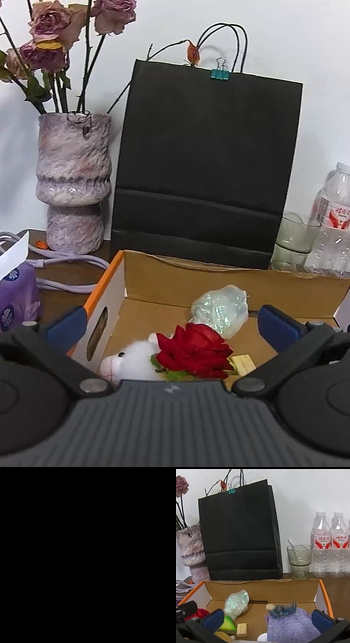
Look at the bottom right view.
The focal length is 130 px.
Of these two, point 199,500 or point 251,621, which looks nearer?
point 251,621

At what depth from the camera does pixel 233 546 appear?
41.9 cm

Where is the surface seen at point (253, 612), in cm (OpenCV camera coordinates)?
(-2.6, 14.3, 31.9)

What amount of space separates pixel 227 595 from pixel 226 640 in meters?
0.188

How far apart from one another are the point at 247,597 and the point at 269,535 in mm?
176

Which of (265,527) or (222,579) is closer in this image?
(265,527)

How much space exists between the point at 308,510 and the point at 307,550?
147mm

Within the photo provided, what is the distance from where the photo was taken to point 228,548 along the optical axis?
42.6cm

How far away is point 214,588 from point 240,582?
9.3 centimetres

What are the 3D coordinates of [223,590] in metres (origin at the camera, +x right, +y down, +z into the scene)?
(-0.117, 0.097, 0.369)

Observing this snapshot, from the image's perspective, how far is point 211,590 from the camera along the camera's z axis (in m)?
0.378

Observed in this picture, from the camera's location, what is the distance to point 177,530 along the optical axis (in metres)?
0.461

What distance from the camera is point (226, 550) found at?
42.9 cm

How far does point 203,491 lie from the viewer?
49.1 cm

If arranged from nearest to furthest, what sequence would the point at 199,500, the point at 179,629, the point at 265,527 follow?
the point at 179,629 < the point at 265,527 < the point at 199,500

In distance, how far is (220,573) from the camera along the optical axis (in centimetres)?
45.7

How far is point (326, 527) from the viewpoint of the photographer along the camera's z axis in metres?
0.392

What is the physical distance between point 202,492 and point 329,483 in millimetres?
497

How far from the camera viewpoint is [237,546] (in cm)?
41.6

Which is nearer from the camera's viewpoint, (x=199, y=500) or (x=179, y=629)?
(x=179, y=629)

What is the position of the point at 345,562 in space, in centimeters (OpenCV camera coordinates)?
(28.5, 1.2, 40.6)

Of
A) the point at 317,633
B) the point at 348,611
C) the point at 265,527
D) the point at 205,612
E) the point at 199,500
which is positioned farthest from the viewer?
the point at 199,500

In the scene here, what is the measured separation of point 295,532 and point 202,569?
38.6 centimetres
